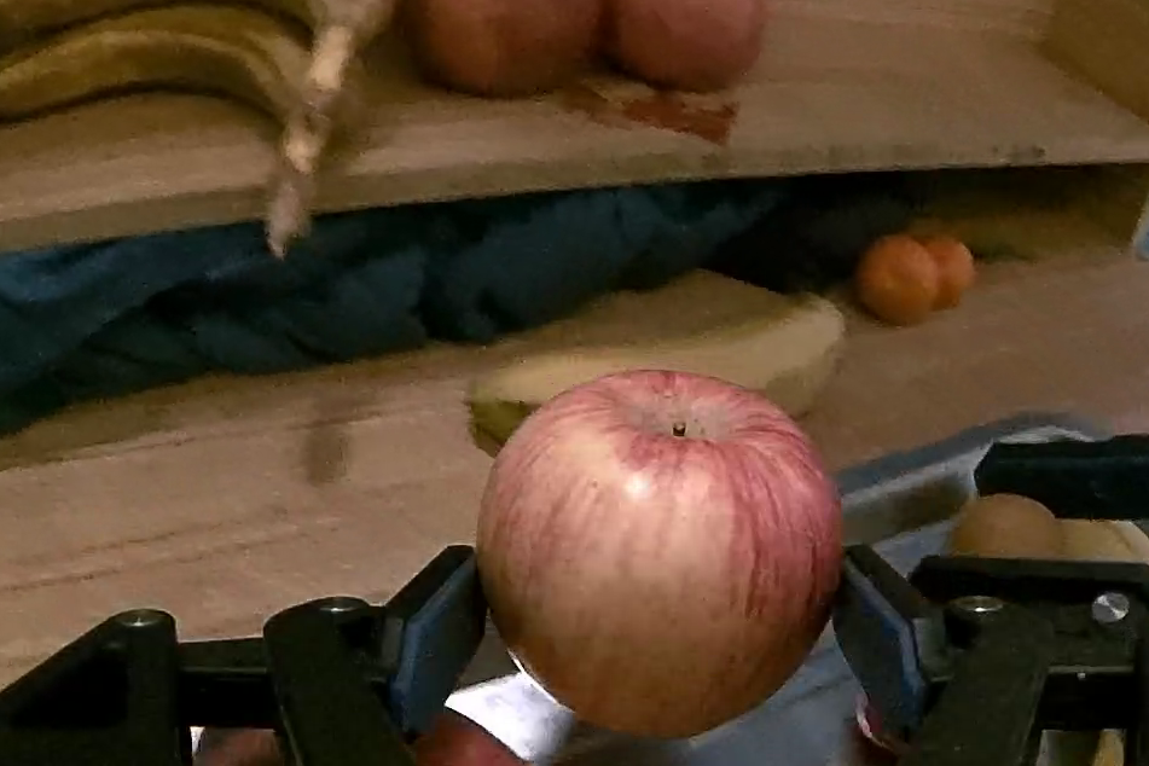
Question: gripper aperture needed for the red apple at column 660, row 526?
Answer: 6cm

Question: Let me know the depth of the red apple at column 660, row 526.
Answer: 12cm

